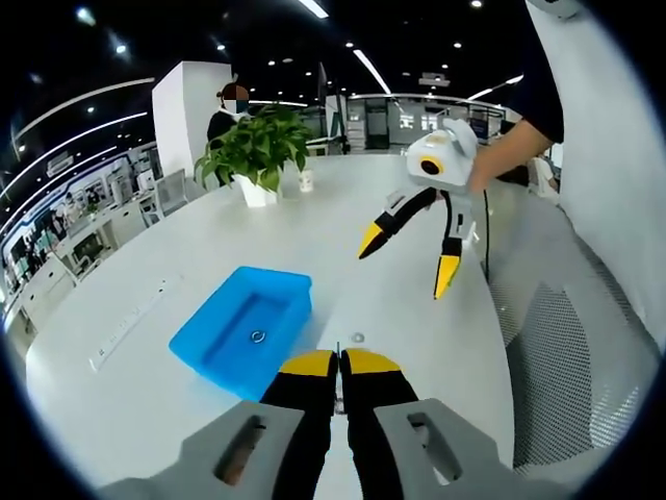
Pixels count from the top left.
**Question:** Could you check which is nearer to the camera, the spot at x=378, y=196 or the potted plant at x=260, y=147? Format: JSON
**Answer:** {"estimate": "potted plant at x=260, y=147"}

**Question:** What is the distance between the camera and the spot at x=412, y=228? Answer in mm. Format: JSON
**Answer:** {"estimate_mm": 478}

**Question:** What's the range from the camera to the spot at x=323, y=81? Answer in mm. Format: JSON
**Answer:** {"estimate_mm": 1440}

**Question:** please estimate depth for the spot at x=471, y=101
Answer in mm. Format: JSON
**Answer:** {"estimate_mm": 3999}

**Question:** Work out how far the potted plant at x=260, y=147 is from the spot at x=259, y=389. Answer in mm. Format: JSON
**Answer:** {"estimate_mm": 546}

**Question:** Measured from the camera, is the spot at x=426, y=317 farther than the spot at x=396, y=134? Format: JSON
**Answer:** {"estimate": false}

